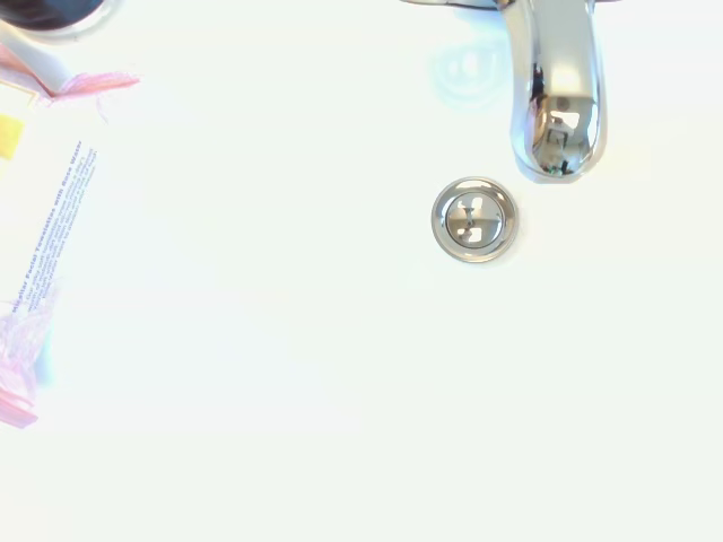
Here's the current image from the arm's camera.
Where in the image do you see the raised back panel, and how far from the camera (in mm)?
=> I can't spot any raised back panel.
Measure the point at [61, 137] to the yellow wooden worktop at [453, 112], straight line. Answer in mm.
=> I'd need a view that shows the yellow wooden worktop, and this one doesn't.
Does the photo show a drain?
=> yes
